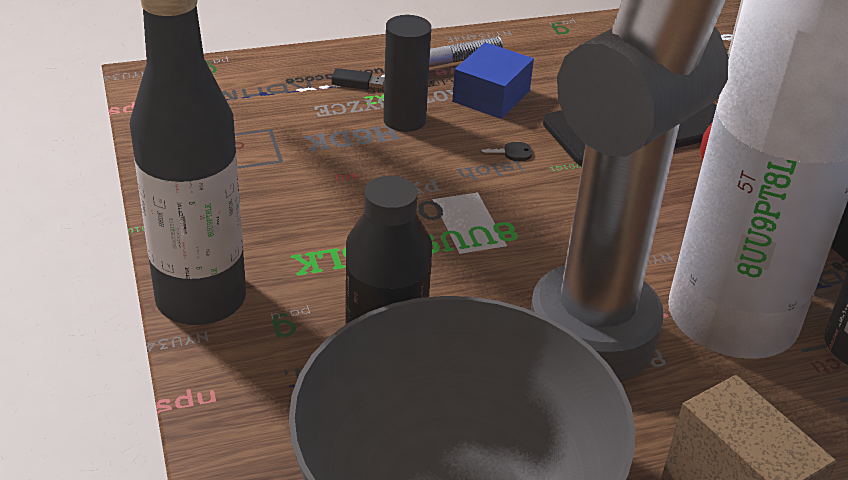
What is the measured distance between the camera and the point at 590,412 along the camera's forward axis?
62.9 cm

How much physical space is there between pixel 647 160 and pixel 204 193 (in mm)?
256

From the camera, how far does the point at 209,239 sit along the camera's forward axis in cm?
68.3

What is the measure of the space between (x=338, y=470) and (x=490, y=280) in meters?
0.21

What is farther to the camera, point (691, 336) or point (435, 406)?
point (691, 336)

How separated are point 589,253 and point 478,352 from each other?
8.8 cm

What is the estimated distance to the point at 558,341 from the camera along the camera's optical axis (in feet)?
2.11

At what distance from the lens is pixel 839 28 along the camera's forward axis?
1.887 ft

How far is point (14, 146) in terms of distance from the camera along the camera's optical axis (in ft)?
7.32

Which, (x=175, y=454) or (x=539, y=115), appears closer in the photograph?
(x=175, y=454)

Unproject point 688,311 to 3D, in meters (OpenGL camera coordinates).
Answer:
(0.172, -0.046, -0.729)

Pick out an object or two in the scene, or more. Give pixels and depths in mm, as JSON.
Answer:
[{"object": "key", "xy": [512, 151], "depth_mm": 885}, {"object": "plug", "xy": [356, 79], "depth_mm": 946}]

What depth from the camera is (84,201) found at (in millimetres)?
2108

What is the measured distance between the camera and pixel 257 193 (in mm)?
834

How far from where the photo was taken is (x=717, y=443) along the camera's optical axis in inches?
21.75

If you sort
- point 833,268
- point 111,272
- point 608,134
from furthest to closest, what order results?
point 111,272, point 833,268, point 608,134

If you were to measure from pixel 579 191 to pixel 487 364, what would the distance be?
0.380ft

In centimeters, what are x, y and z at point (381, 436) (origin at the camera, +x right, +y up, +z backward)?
(-2.4, -11.3, -64.7)
